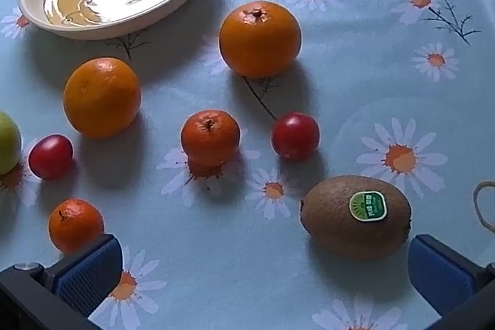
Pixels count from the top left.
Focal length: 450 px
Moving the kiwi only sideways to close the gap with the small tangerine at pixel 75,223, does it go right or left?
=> Left
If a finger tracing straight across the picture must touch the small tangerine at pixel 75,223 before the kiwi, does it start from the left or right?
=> Left
